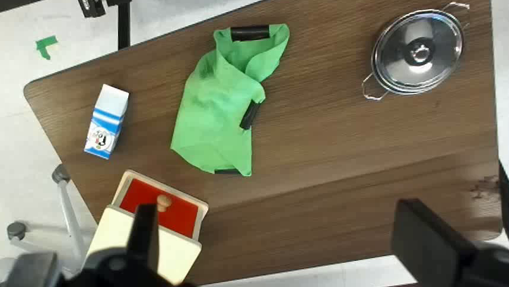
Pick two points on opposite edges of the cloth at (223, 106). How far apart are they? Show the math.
Actual size ≈ 20.5 cm
Edge pixels: (206, 171), (242, 41)
Size in pixels = √((242 − 206)² + (171 − 41)²) = 135 px
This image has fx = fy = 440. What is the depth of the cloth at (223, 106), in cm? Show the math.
Distance = focal length × actual size / size in pixels = 440 × 20.5 / 135 = 66.8 cm
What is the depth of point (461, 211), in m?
0.652
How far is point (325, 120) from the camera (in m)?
0.613
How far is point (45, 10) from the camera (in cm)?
129.2
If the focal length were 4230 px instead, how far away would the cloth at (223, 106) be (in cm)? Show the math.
Distance = focal length × actual size / size in pixels = 4230 × 20.5 / 135 = 642.3 cm
